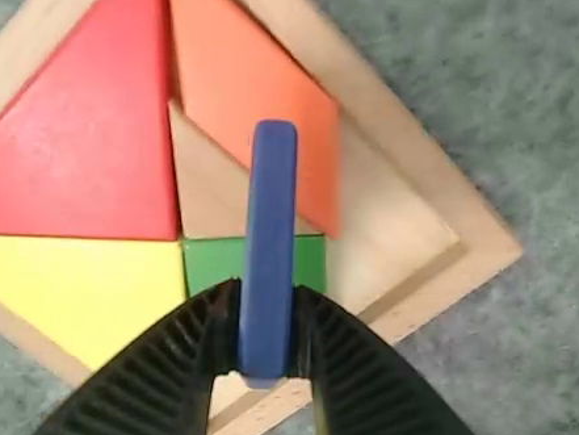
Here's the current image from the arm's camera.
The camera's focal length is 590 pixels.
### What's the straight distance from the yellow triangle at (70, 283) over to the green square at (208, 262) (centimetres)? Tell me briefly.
Around 4.1 cm, point to point.

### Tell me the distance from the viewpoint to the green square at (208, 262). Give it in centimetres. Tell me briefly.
Roughly 16.0 cm.

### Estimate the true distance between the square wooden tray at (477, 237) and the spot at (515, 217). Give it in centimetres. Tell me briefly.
1.4 cm

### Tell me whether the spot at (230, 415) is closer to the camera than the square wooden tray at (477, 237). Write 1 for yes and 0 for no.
0

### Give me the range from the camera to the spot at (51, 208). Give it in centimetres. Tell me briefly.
About 15.5 cm.

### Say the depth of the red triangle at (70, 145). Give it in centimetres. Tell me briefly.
The depth is 14.6 cm.

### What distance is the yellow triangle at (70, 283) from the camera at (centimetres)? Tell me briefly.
Depth: 16.8 cm.

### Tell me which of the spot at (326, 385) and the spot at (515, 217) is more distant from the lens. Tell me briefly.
The farther one is the spot at (515, 217).

